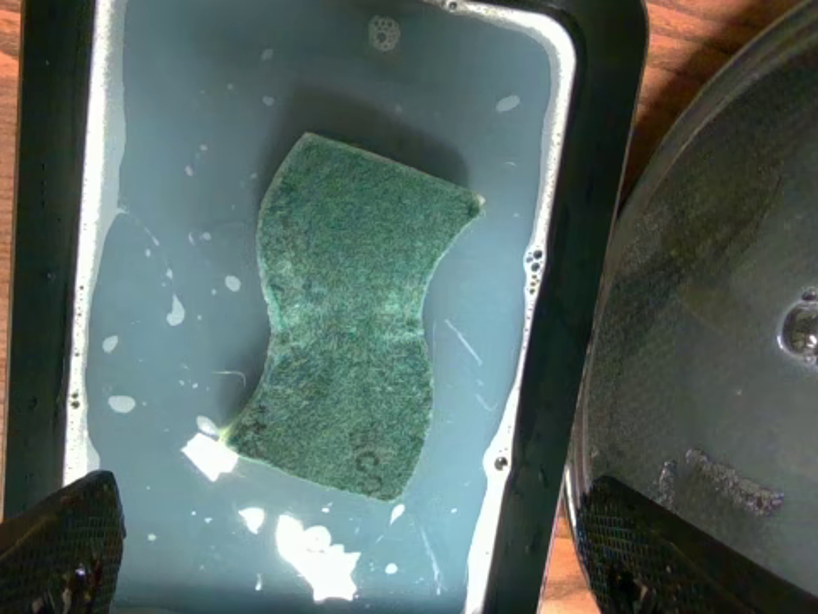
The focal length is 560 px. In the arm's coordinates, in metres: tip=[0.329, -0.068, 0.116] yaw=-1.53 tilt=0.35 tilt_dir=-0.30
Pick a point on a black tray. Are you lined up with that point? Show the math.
Black tray: at (600, 52)
Spot straight below the gripper: (313, 369)
Error right in the image: about 0.103 m
Error up in the image: about 0.112 m
Image right, in the arm's axes = (cos(yaw), sin(yaw)) = (cos(-1.53), sin(-1.53)) = (0.041, -0.999)
Image up, in the arm's axes = (-sin(yaw), cos(yaw)) = (0.999, 0.041)
Move = error right * image right + error up * image up = 0.103 * (0.041, -0.999) + 0.112 * (0.999, 0.041) = (0.116, -0.098) m
New position = tip + move = (0.329, -0.068) + (0.116, -0.098) = (0.445, -0.166) m
Length of the move = sqrt(0.116^2 + (-0.098)^2) = 0.152 m
Lined up (within 0.02 m)? 0.152 >= 0.02, so no
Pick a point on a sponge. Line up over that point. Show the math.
Sponge: at (348, 324)
Spot straight below the gripper: (313, 369)
Error right in the image: about 0.013 m
Error up in the image: about 0.015 m
Image right, in the arm's axes = (cos(yaw), sin(yaw)) = (cos(-1.53), sin(-1.53)) = (0.041, -0.999)
Image up, in the arm's axes = (-sin(yaw), cos(yaw)) = (0.999, 0.041)
Move = error right * image right + error up * image up = 0.013 * (0.041, -0.999) + 0.015 * (0.999, 0.041) = (0.016, -0.012) m
New position = tip + move = (0.329, -0.068) + (0.016, -0.012) = (0.345, -0.080) m
Length of the move = sqrt(0.016^2 + (-0.012)^2) = 0.02000 m
Lined up already (within 0.02 m)? 0.02000 >= 0.02, so no
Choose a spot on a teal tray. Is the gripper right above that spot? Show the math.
Teal tray: at (50, 256)
Spot straight below the gripper: (313, 369)
Error right in the image: about -0.088 m
Error up in the image: about 0.038 m
Image right, in the arm's axes = (cos(yaw), sin(yaw)) = (cos(-1.53), sin(-1.53)) = (0.041, -0.999)
Image up, in the arm's axes = (-sin(yaw), cos(yaw)) = (0.999, 0.041)
Move = error right * image right + error up * image up = -0.088 * (0.041, -0.999) + 0.038 * (0.999, 0.041) = (0.034, 0.089) m
New position = tip + move = (0.329, -0.068) + (0.034, 0.089) = (0.363, 0.021) m
Length of the move = sqrt(0.034^2 + 0.089^2) = 0.095 m
Lined up (within 0.02 m)? 0.095 >= 0.02, so no
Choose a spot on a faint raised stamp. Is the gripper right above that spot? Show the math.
Faint raised stamp: at (721, 485)
Spot straight below the gripper: (313, 369)
Error right in the image: about 0.184 m
Error up in the image: about -0.063 m
Image right, in the arm's axes = (cos(yaw), sin(yaw)) = (cos(-1.53), sin(-1.53)) = (0.041, -0.999)
Image up, in the arm's axes = (-sin(yaw), cos(yaw)) = (0.999, 0.041)
Move = error right * image right + error up * image up = 0.184 * (0.041, -0.999) + (-0.063) * (0.999, 0.041) = (-0.055, -0.186) m
New position = tip + move = (0.329, -0.068) + (-0.055, -0.186) = (0.274, -0.254) m
Length of the move = sqrt((-0.055)^2 + (-0.186)^2) = 0.194 m
Lined up (within 0.02 m)? 0.194 >= 0.02, so no
